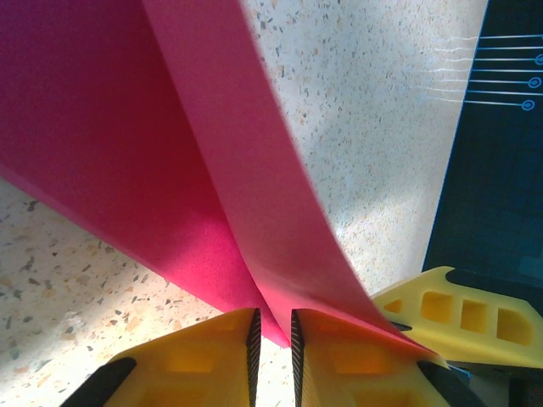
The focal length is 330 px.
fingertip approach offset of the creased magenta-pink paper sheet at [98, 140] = 0.8 cm.
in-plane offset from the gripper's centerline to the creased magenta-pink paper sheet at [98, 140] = Left by 4.3 cm and up by 5.1 cm.
